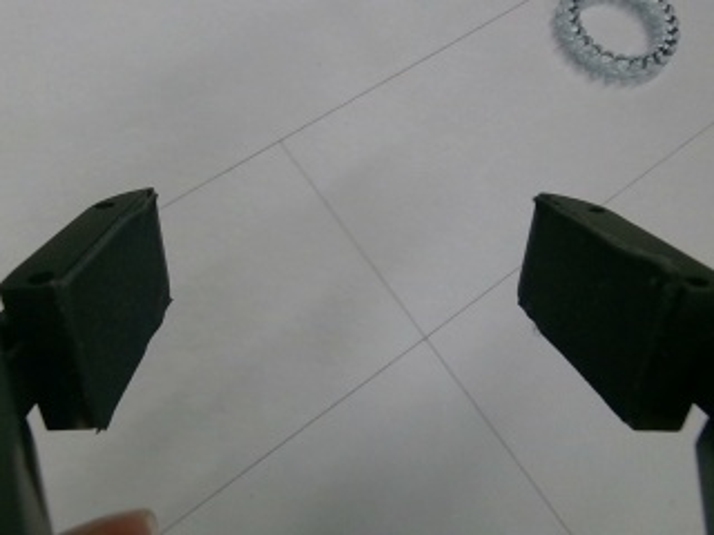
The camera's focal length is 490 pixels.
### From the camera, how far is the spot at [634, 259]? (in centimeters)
8.0 cm

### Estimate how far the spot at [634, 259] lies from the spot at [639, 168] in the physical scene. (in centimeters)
15.4 cm

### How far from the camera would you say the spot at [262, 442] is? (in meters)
0.156 m

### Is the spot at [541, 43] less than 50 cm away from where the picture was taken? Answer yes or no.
yes

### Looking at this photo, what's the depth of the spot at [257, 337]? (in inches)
6.5 in

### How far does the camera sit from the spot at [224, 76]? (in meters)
0.192 m

